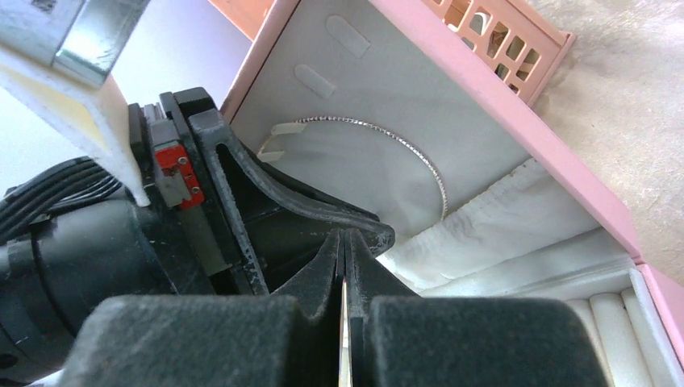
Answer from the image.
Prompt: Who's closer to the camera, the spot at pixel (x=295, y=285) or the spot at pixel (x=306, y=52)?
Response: The spot at pixel (x=295, y=285)

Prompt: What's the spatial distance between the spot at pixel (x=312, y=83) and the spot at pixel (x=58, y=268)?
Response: 11.7cm

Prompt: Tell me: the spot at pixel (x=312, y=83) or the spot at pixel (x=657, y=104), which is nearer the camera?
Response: The spot at pixel (x=312, y=83)

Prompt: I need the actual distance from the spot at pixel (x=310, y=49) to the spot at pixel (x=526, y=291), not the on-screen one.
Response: 16.9cm

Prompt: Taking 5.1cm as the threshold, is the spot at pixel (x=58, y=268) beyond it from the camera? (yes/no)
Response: Yes

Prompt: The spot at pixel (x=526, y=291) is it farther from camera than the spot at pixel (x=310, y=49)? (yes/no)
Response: Yes

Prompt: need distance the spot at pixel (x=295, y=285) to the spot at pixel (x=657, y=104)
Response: 25.6cm

